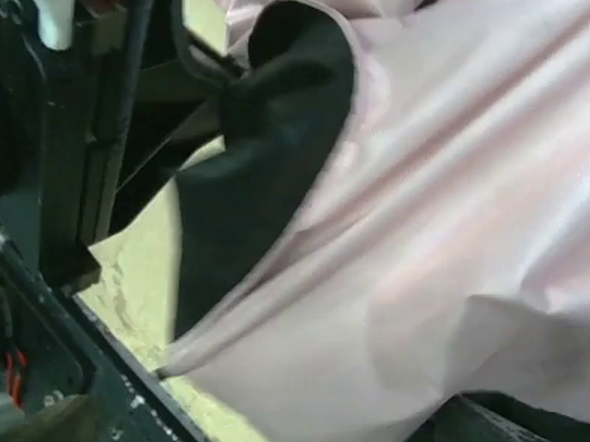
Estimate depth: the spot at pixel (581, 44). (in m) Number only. 0.137
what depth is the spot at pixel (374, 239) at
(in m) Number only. 0.133
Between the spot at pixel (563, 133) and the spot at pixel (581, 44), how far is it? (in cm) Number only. 1.9
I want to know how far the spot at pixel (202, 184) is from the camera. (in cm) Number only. 14.3
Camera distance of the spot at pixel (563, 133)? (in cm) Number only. 13.4
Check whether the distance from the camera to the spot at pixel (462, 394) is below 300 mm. Yes
